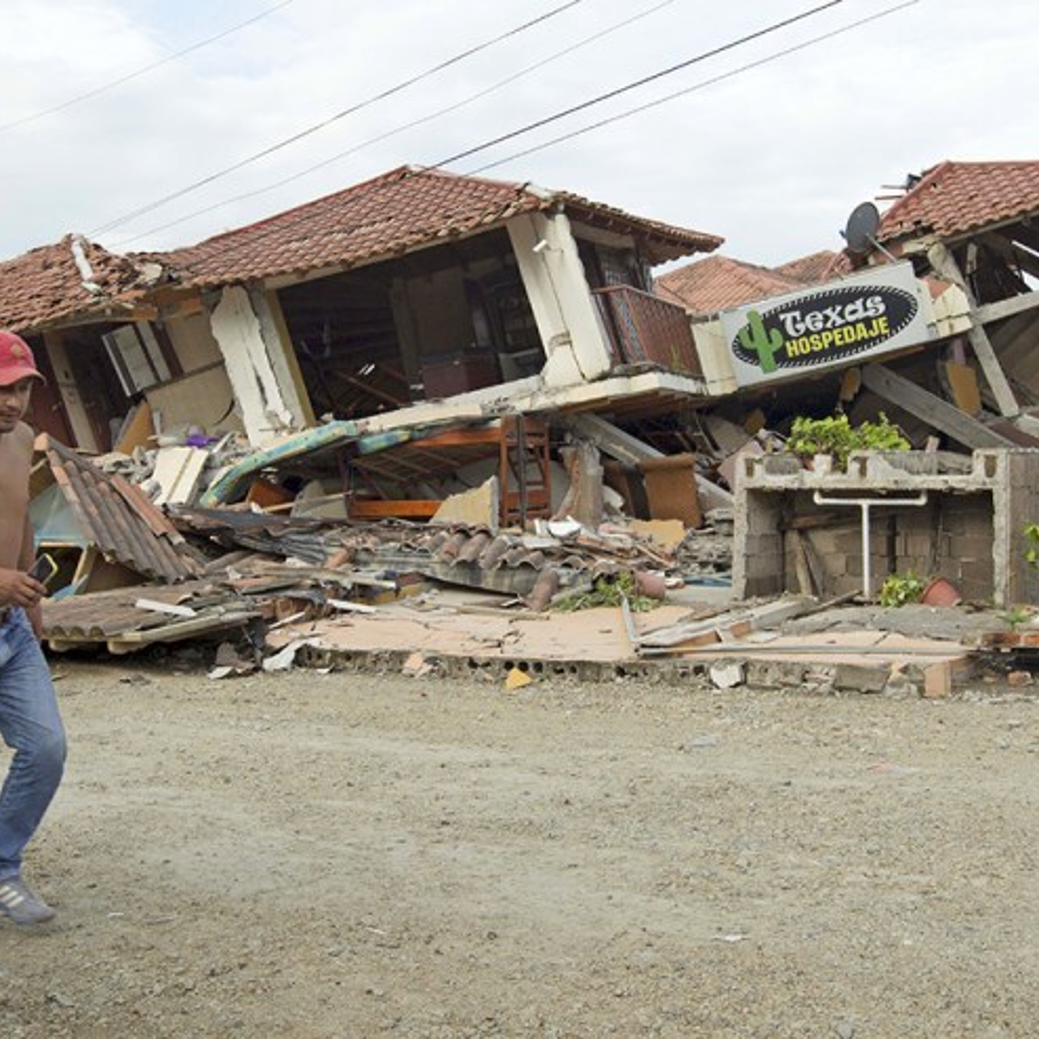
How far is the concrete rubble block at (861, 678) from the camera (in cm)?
857.8
